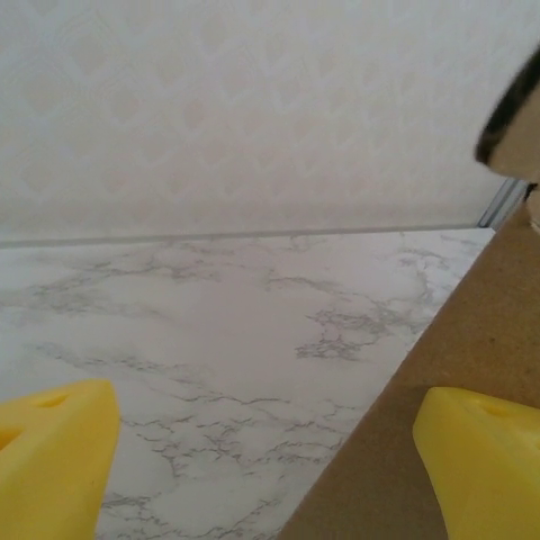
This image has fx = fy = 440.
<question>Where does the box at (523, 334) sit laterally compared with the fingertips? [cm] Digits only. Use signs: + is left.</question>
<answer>-4.6</answer>
